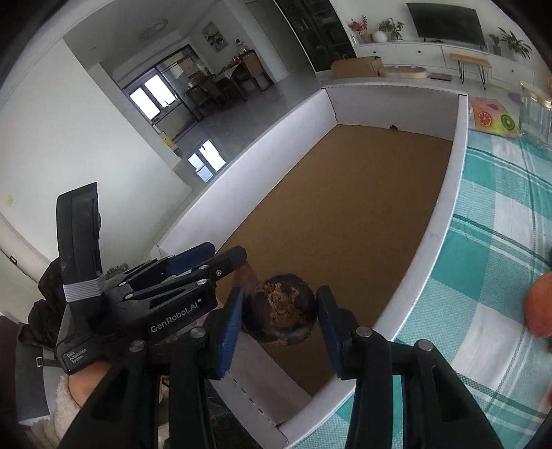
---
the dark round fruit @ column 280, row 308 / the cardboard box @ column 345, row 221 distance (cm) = 19.0
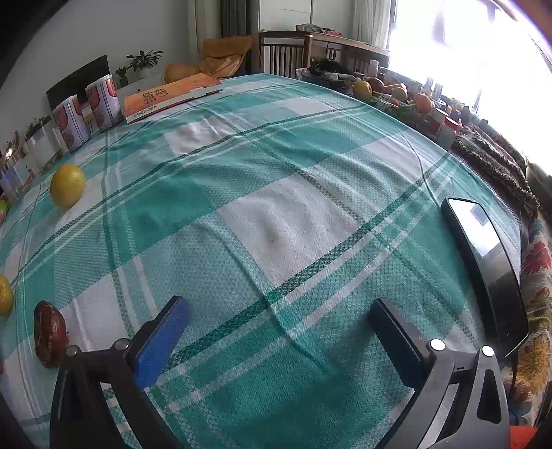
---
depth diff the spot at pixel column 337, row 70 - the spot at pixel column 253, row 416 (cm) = 47.6
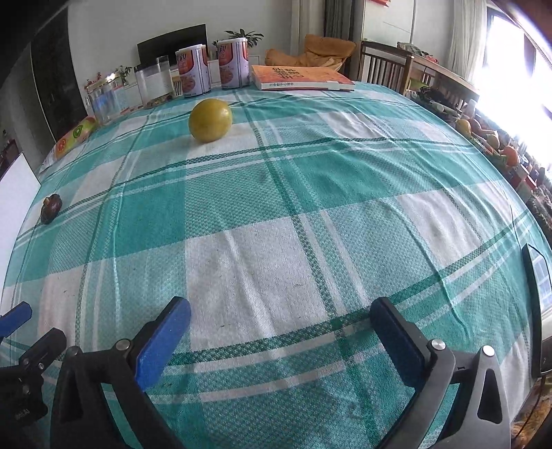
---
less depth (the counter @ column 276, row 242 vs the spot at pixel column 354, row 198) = counter @ column 276, row 242
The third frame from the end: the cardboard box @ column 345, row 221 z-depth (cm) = 26.0
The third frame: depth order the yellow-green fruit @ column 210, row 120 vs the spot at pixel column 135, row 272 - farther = yellow-green fruit @ column 210, row 120
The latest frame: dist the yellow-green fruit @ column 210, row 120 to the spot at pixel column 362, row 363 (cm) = 23.6
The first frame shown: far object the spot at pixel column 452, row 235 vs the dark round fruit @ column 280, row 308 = spot at pixel column 452, row 235
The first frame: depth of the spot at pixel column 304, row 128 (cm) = 35.0
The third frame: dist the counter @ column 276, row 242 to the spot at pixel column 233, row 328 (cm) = 5.8
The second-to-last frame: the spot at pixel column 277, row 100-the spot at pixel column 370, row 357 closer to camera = spot at pixel column 370, row 357
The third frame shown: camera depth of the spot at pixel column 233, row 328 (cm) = 10.0
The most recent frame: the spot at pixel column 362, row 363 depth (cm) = 8.8
